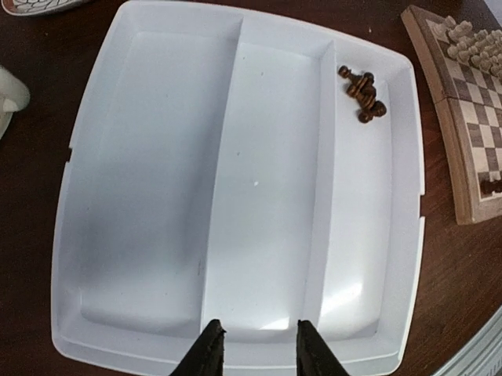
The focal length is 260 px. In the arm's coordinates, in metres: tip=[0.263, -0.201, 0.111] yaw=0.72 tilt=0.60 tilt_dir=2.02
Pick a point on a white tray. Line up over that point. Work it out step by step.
White tray: at (230, 195)
Spot straight below the gripper: (236, 285)
Offset right in the picture ≈ -0.005 m
Offset up in the picture ≈ 0.068 m
Picture right, in the arm's axes = (cos(yaw), sin(yaw)) = (cos(0.72), sin(0.72)) = (0.752, 0.659)
Picture up, in the arm's axes = (-sin(yaw), cos(yaw)) = (-0.659, 0.752)
Move = offset right × picture right + offset up × picture up = -0.005 × (0.752, 0.659) + 0.068 × (-0.659, 0.752) = (-0.049, 0.048) m
Goal = tip + move = (0.263, -0.201) + (-0.049, 0.048) = (0.214, -0.153) m
Length of the move = √((-0.049)² + 0.048²) = 0.069 m
Already lined up (within 0.02 m)? 0.069 ≥ 0.02, so no
